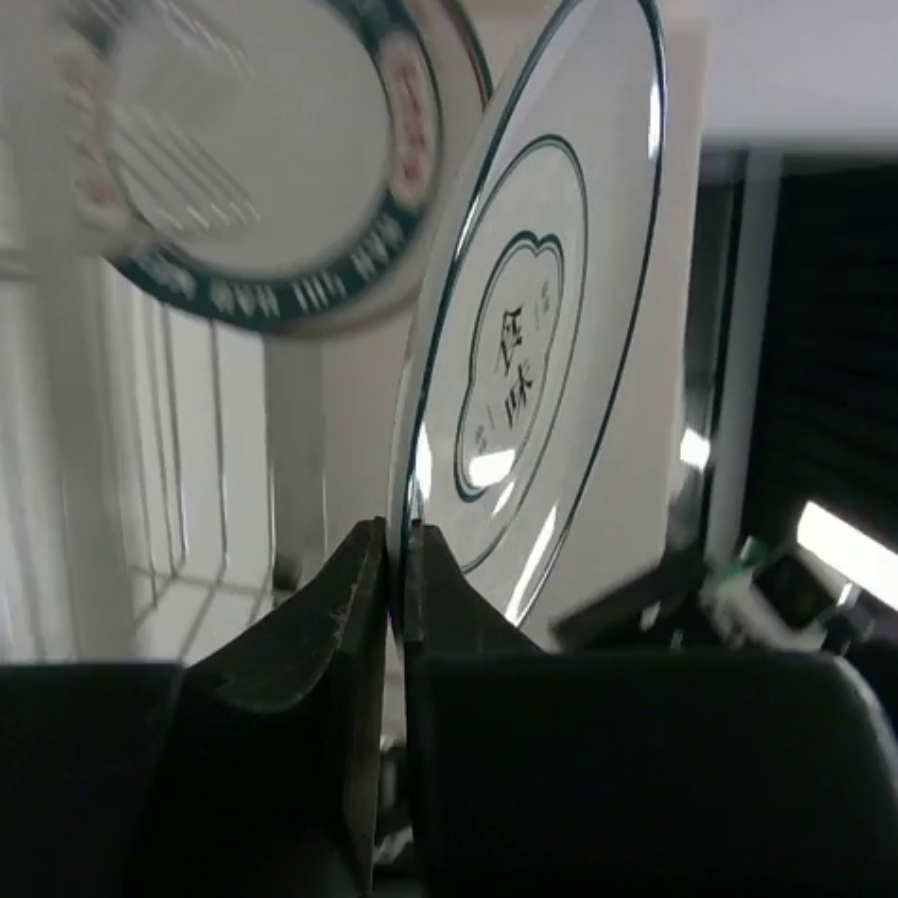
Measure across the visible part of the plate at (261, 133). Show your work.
Actual span ≈ 17.0 cm
Edge pixels: (74, 161), (447, 161)
Apparent span = 447 - 74 = 373 px
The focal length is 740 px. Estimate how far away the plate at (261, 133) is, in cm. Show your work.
Distance = focal length · actual span / apparent span = 740 · 17.0 / 373 = 33.7 cm
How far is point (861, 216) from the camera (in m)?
1.759
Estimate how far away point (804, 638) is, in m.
0.409
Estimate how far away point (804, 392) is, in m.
1.931
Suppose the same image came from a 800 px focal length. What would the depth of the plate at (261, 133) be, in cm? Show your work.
Distance = focal length · actual span / apparent span = 800 · 17.0 / 373 = 36.5 cm
